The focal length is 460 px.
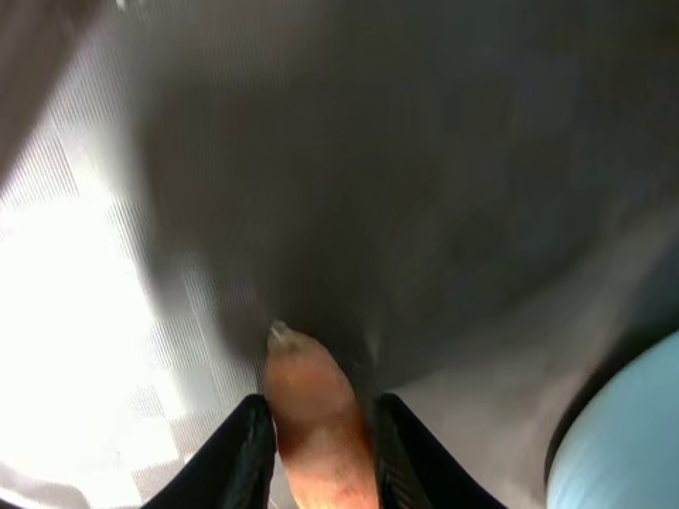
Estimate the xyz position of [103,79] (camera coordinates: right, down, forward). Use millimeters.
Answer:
(-35, -26, 67)

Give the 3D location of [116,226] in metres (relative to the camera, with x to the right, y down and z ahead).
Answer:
(-0.039, -0.005, 0.077)

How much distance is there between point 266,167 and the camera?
0.08 meters

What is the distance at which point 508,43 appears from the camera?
76 mm

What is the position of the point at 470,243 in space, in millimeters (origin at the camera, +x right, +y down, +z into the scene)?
(26, -2, 92)

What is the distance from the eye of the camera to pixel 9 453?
0.308 feet

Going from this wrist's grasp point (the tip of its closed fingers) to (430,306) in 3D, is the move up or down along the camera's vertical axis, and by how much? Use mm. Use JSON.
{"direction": "up", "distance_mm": 23}

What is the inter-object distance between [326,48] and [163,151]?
1.21 inches

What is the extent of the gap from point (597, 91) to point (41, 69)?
3.58 inches

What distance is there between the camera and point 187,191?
0.08 m

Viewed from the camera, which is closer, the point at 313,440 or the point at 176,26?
the point at 176,26

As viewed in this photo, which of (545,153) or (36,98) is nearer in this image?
(36,98)

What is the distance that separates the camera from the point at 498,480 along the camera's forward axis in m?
0.13

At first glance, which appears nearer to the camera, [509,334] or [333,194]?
[333,194]

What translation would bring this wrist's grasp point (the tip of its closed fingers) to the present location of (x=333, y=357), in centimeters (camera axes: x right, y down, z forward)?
(0.4, -1.2, 0.3)

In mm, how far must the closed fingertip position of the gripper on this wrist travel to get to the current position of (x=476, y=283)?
44

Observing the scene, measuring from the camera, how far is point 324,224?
0.08 m

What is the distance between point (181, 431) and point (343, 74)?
3.20 inches

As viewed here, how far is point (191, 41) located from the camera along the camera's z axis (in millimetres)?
67

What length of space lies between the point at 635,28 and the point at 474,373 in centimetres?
7.4

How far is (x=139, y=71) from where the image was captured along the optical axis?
6.7cm

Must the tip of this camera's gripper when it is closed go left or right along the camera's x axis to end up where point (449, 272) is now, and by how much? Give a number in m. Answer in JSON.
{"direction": "right", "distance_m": 0.028}

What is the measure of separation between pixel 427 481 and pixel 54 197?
7.2 cm

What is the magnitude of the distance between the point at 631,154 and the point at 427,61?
0.149 feet

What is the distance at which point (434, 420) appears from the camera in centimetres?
11.3
